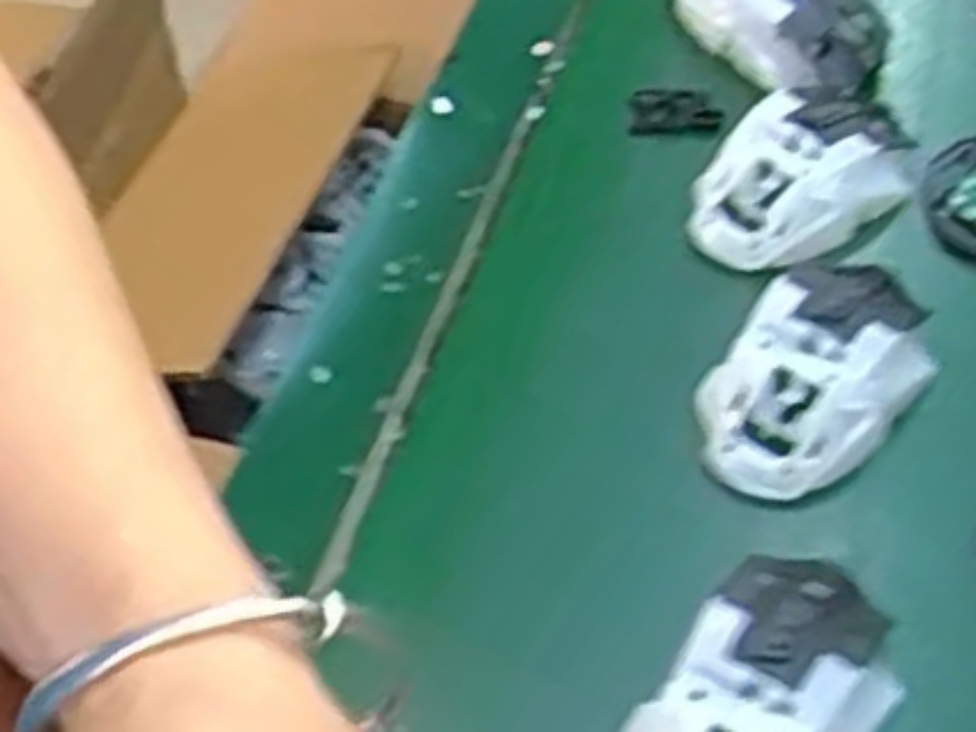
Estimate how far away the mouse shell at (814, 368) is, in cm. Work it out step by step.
Opposite edges: (894, 275), (727, 489)
Actual size: about 10.2 cm
Size in pixels = sqrt((894 - 727)^2 + (489 - 275)^2) = 271 px
Focal length: about 1540 px
Distance = focal length * actual size / size in pixels = 1540 * 10.2 / 271 = 58.0 cm
